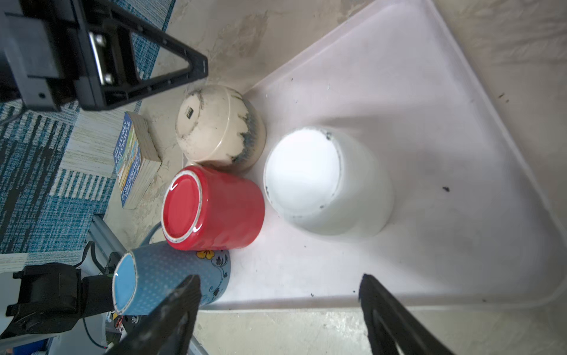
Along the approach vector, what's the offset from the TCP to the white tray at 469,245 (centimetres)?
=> 4.4
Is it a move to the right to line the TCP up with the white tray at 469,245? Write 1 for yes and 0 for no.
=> 1
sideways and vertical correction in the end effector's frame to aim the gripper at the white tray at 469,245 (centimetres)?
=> right by 13.9 and down by 2.0
